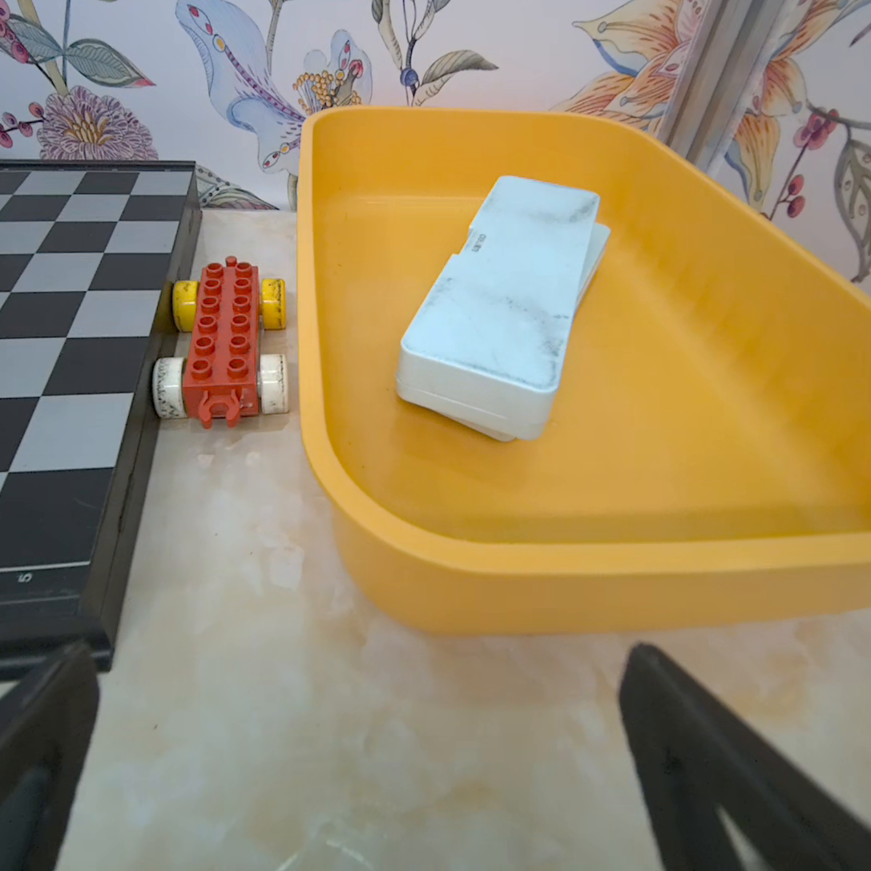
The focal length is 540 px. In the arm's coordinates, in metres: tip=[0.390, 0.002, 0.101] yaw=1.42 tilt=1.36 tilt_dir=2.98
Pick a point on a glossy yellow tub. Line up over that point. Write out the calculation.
Glossy yellow tub: pixel (771, 458)
Where the gripper would land: (345, 837)
Offset right in the image ≈ 0.200 m
Offset up in the image ≈ 0.138 m
Image right, in the arm's axes = (cos(yaw), sin(yaw)) = (cos(1.42), sin(1.42)) = (0.150, 0.989)
Image up, in the arm's axes = (-sin(yaw), cos(yaw)) = (-0.989, 0.150)
Move = offset right * image right + offset up * image up = 0.200 * (0.150, 0.989) + 0.138 * (-0.989, 0.150) = (-0.106, 0.218) m
Target = tip + move = (0.390, 0.002) + (-0.106, 0.218) = (0.284, 0.220) m
Length of the move = sqrt((-0.106)^2 + 0.218^2) = 0.242 m
Already lined up (within 0.02 m)? 0.242 >= 0.02, so no
